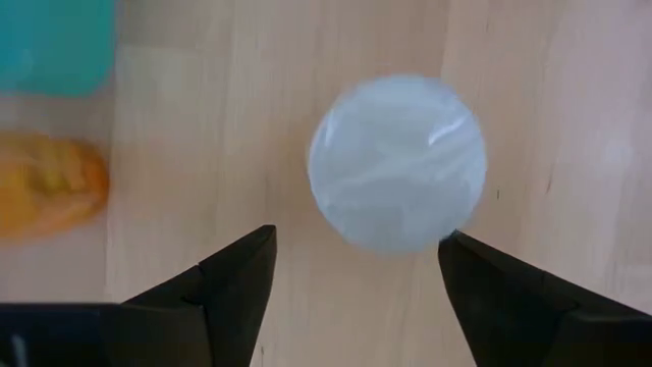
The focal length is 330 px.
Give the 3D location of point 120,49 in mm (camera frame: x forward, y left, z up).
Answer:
(143, 91, 60)

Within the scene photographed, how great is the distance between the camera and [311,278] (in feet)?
0.519

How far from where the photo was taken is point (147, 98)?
0.482 feet

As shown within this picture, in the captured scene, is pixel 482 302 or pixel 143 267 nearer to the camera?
pixel 482 302

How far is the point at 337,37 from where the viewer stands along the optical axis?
151 millimetres

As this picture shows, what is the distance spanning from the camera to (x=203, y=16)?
147 mm

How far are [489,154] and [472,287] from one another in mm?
97

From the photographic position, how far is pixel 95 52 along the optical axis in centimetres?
14.0

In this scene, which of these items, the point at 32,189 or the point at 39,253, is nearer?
the point at 32,189

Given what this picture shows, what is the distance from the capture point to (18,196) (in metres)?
0.114

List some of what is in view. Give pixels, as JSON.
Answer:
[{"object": "white cap", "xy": [397, 162]}]

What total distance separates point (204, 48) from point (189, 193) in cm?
6.6

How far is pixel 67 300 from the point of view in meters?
0.149

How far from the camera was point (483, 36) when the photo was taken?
0.156 metres

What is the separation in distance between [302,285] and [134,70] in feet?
0.406

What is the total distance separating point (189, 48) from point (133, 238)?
90 millimetres

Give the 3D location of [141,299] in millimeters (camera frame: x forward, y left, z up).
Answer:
(63, 36, -22)

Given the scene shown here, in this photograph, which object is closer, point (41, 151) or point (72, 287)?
point (41, 151)
